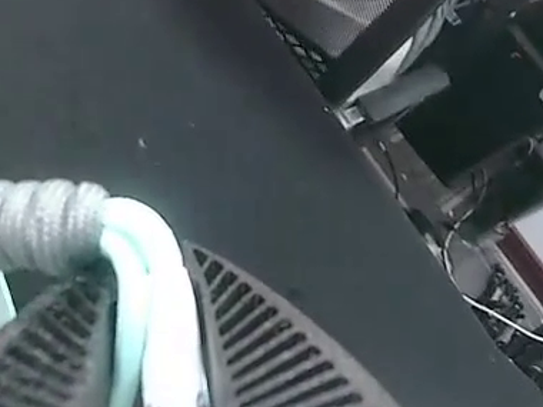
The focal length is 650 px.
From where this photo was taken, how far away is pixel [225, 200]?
449 millimeters.
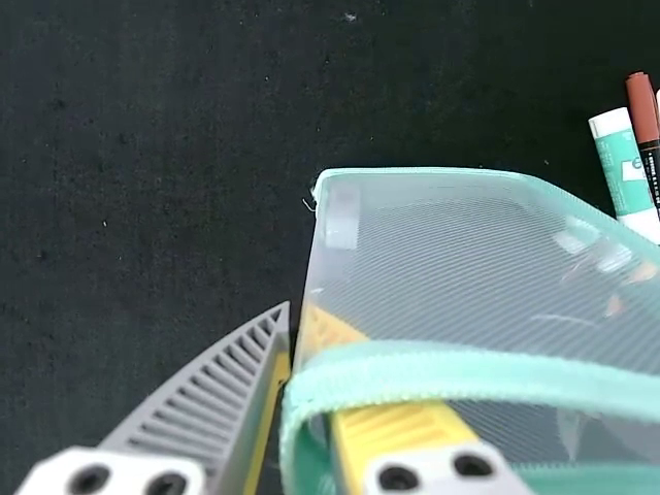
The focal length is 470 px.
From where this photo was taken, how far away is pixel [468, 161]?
279 millimeters.
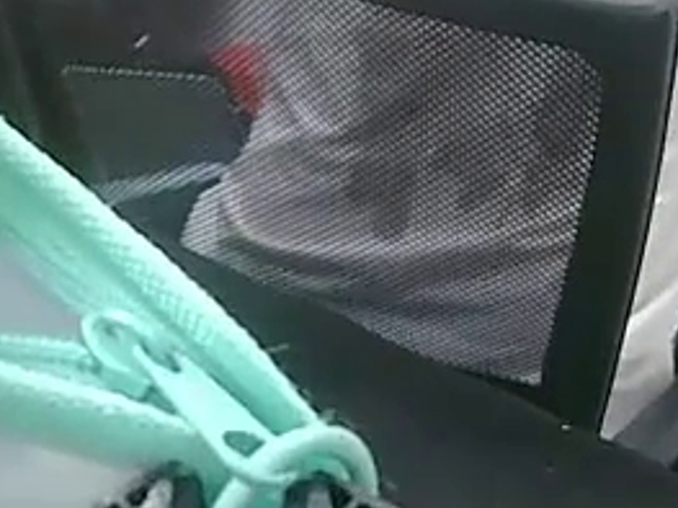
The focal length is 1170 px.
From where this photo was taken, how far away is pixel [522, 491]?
445 millimeters.
